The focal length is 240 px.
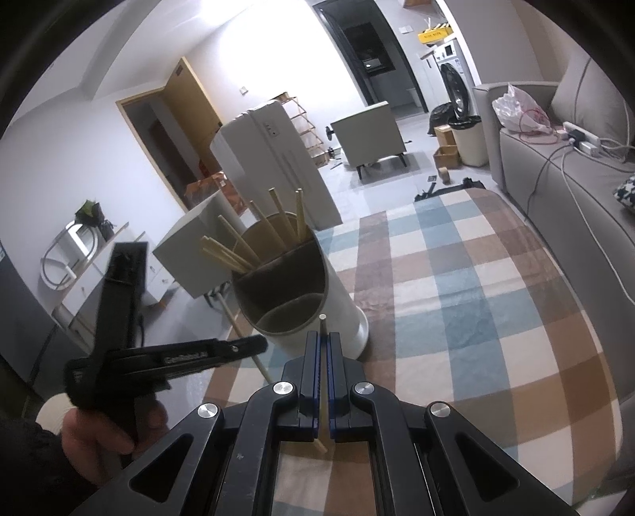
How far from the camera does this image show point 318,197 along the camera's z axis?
1.063 metres

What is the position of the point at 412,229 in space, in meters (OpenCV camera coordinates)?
(0.170, -0.090, 0.438)

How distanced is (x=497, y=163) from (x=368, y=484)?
119.1 centimetres

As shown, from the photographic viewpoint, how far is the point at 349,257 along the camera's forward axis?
45.8 cm

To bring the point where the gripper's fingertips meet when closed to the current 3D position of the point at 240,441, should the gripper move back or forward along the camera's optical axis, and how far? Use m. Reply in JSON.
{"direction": "back", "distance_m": 0.075}

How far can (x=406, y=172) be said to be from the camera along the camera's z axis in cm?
147.5

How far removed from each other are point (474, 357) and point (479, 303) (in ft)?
0.251

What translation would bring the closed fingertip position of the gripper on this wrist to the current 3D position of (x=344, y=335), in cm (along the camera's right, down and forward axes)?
(2.2, 2.9, 13.5)

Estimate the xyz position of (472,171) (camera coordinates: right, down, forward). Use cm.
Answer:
(86.7, -60.9, 113.5)

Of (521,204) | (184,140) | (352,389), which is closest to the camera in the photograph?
(352,389)

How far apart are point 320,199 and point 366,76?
293.8cm

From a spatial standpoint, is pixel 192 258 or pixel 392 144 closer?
pixel 192 258

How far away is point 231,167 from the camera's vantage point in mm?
990

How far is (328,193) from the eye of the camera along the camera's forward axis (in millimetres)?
1088

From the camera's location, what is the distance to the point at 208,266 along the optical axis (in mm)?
1115

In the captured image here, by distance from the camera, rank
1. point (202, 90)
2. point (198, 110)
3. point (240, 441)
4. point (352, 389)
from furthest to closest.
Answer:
1. point (198, 110)
2. point (202, 90)
3. point (352, 389)
4. point (240, 441)

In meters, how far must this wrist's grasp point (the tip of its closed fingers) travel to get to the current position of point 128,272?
0.145

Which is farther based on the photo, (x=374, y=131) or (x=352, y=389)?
(x=374, y=131)

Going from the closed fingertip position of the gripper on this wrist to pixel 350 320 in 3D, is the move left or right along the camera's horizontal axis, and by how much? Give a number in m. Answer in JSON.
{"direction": "right", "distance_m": 0.029}

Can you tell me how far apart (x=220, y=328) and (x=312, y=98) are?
8.239ft

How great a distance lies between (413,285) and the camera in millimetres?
340

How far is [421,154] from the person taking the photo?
1.629 metres

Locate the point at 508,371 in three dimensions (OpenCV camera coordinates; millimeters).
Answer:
(196, 101, 188)

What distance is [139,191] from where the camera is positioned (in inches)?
71.51

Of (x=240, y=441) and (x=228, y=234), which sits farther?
(x=228, y=234)

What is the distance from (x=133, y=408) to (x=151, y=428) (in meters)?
0.026

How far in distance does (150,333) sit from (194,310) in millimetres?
533
